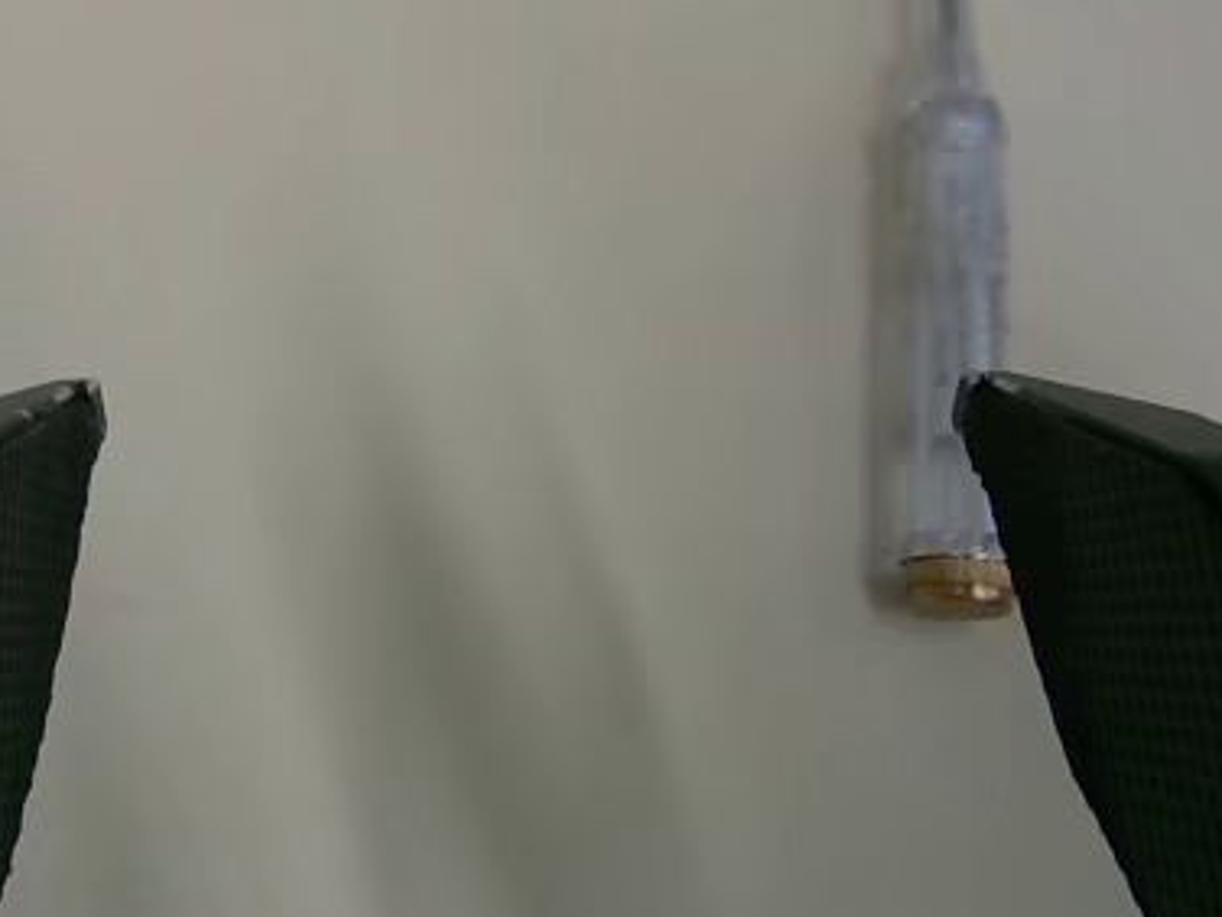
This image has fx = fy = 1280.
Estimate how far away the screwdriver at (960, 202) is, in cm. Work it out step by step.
Real span ≈ 1.2 cm
Edges: (908, 204), (1002, 202)
Span in pixels = √((1002 - 908)² + (204 - 202)²) = 94 px
Depth = focal length × real span / span in pixels = 1280 × 1.2 / 94 = 16.3 cm
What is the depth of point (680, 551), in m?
0.163
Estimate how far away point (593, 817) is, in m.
0.151
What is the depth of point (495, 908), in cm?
14.8
